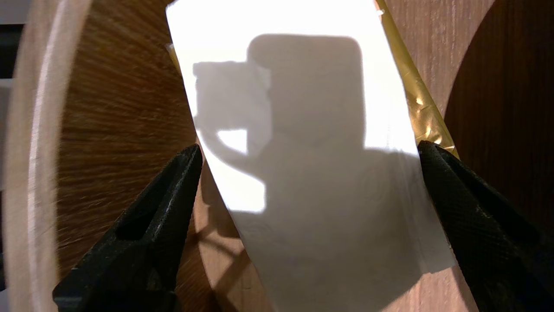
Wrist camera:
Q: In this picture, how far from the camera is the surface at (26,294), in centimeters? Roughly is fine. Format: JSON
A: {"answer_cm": 9}
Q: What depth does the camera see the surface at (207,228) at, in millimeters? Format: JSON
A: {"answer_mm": 188}
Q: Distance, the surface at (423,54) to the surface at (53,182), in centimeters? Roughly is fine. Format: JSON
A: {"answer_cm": 19}
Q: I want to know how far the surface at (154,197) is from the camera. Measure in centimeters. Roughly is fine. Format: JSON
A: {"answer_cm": 8}
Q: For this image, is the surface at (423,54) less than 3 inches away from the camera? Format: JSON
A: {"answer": false}
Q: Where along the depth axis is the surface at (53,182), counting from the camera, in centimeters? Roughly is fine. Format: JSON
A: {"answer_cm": 10}
